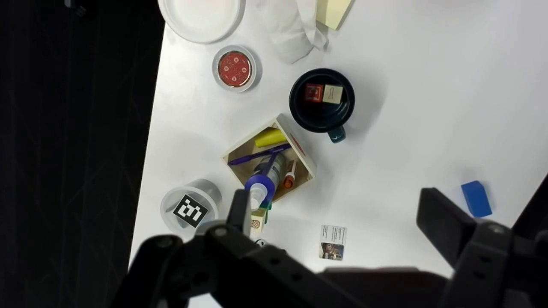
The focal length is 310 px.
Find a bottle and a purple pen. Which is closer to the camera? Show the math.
Bottle: at (263, 181), depth ≈ 50.5 cm
Purple pen: at (280, 148), depth ≈ 60.4 cm
Comparison: 50.5 < 60.4
Closer: bottle
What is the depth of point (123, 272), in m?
1.809
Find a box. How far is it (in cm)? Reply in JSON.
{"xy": [244, 148], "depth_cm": 62.9}
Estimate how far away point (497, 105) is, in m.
0.541
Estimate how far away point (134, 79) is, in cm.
142.7
